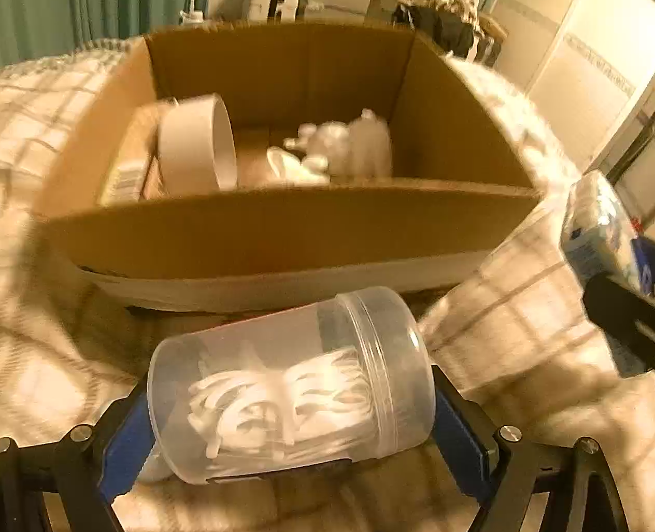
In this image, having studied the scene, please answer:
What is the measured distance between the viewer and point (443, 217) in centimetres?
12.0

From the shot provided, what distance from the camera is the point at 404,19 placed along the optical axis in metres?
1.054

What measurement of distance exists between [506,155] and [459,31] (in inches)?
56.28

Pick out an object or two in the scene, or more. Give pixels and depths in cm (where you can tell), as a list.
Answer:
- tape roll [199,142]: 14.8 cm
- small white case [152,464]
- open cardboard box [287,237]: 11.5 cm
- white figurine [349,154]: 21.9 cm

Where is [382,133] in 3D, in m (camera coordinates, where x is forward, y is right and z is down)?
(0.214, 0.041, -0.096)

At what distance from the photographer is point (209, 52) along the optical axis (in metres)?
0.192

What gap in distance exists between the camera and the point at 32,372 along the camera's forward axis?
0.302 feet

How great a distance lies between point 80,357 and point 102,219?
75 millimetres

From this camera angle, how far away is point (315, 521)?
0.127m

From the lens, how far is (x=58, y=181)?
0.323 feet

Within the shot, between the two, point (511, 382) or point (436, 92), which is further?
point (436, 92)

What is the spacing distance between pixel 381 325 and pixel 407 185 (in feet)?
0.155

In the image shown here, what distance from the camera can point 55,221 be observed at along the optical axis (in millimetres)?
83

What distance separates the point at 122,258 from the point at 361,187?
95 millimetres

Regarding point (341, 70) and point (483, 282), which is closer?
point (483, 282)

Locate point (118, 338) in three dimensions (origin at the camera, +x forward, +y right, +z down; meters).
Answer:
(0.155, -0.122, 0.042)

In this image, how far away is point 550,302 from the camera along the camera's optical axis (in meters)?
0.174

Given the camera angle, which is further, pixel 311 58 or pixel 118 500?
pixel 311 58
